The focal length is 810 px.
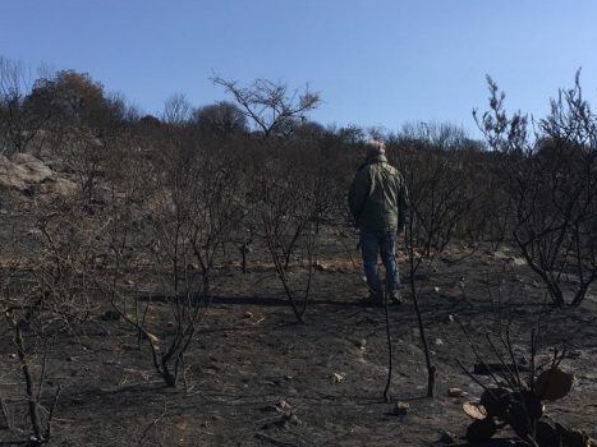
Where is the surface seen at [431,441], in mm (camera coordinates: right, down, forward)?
(665, 1090, 4041)

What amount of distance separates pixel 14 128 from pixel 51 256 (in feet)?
59.5

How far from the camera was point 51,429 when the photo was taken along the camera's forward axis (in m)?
3.81

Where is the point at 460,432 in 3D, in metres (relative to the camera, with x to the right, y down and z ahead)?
(0.84, 1.09, 4.21)

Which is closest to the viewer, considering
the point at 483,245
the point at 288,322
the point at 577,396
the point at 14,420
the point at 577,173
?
the point at 14,420

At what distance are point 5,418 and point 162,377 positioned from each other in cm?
104

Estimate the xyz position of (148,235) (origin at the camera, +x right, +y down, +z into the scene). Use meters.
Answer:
(-1.44, 0.12, 7.81)

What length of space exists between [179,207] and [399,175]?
3.23 metres

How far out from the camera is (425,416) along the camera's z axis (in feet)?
14.8

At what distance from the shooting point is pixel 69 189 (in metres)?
11.8

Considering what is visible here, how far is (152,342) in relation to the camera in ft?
15.2

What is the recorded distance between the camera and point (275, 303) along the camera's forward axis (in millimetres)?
7350

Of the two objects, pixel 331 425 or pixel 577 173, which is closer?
pixel 331 425

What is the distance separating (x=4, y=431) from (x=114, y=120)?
22023mm

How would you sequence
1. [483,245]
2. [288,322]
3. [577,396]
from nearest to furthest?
[577,396]
[288,322]
[483,245]

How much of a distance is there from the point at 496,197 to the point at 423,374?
742 cm

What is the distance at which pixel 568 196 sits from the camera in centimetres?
848

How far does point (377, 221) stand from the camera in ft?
24.2

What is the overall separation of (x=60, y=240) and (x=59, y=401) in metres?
0.90

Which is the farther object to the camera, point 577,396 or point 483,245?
point 483,245

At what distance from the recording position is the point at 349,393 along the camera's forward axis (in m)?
4.91

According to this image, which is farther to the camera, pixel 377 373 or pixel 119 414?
pixel 377 373

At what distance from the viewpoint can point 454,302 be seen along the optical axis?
25.1ft
